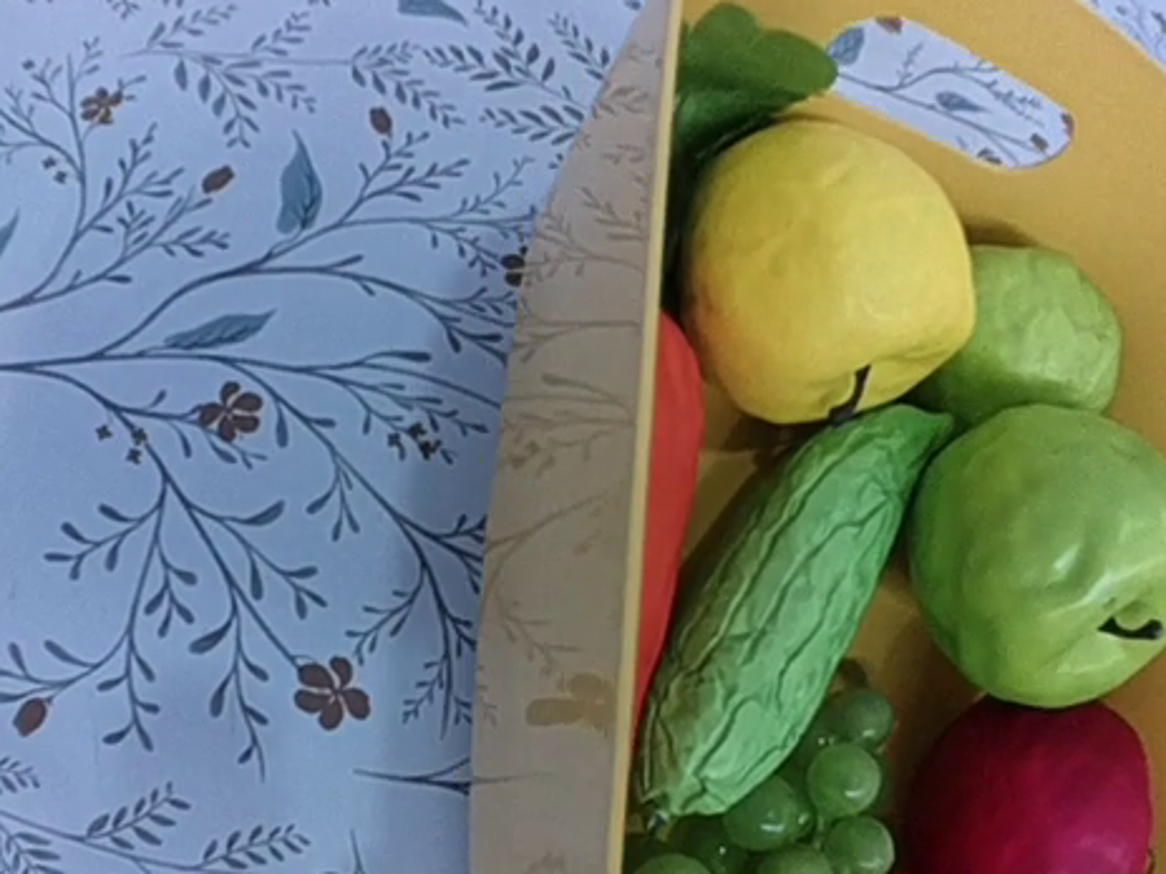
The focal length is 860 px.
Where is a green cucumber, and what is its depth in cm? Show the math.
Position in the image: (774, 608)
Edge pixels: (703, 569), (850, 642)
Size in the image = sqrt((850 - 703)^2 + (642 - 569)^2) = 164 px
True size ≈ 3.8 cm
Distance from the camera = focal length * true size / size in the image = 860 * 3.8 / 164 = 19.9 cm
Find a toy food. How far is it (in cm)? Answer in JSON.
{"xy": [1053, 550], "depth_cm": 17.6}
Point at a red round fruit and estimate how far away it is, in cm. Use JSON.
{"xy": [1026, 814], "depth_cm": 19.0}
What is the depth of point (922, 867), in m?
0.21
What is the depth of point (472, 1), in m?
0.24
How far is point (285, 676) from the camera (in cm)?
20.2
